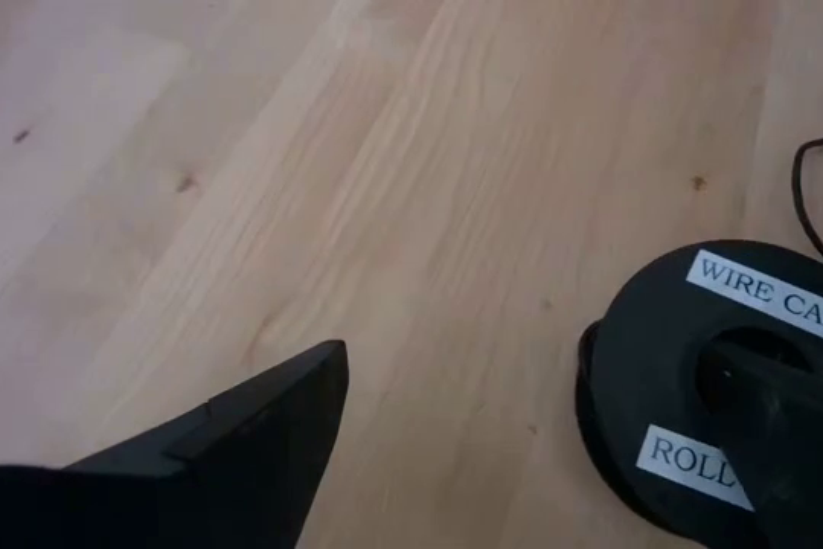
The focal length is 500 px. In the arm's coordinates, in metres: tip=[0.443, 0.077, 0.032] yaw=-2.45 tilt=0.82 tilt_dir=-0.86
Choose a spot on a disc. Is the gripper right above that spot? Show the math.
Disc: pixel (646, 362)
Spot straight below the gripper: (519, 394)
Gap right in the picture ~ 0.025 m
Gap up in the picture ~ -0.001 m
Picture right, in the arm's axes = (cos(yaw), sin(yaw)) = (cos(-2.45), sin(-2.45)) = (-0.770, -0.638)
Picture up, in the arm's axes = (-sin(yaw), cos(yaw)) = (0.638, -0.770)
Move = gap right * picture right + gap up * picture up = 0.025 * (-0.770, -0.638) + (-0.001) * (0.638, -0.770) = (-0.020, -0.015) m
Goal = tip + move = (0.443, 0.077) + (-0.020, -0.015) = (0.423, 0.062) m
Length of the move = sqrt((-0.020)**2 + (-0.015)**2) = 0.025 m
Lined up (within 0.02 m)? 0.025 >= 0.02, so no
